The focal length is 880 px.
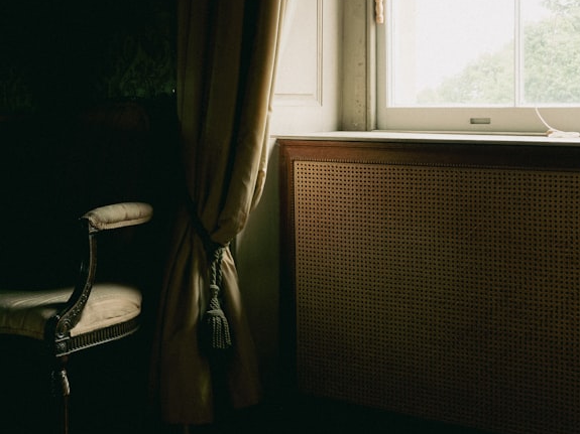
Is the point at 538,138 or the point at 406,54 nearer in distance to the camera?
the point at 538,138

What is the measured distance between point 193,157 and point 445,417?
3.44ft

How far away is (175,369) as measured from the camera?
258 cm

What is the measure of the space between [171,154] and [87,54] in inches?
21.0

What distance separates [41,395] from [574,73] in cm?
196

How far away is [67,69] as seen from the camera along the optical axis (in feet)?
9.81

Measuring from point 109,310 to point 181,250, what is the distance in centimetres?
34

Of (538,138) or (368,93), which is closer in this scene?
(538,138)

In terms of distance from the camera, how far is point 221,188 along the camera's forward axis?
8.47 ft

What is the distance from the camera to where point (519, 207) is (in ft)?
7.89

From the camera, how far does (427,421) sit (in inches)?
103

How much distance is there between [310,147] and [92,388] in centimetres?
105

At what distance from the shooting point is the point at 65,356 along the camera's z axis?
7.40 feet

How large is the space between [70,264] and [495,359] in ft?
4.12

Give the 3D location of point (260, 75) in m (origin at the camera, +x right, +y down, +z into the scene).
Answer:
(-0.08, -0.40, 2.50)

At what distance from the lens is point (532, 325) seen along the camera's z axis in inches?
95.2

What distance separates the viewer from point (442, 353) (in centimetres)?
256

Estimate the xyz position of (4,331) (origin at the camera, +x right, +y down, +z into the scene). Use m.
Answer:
(-0.75, 0.30, 2.27)

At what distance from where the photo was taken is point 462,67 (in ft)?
9.22

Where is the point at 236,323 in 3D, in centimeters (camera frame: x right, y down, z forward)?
(-16, 32, 266)
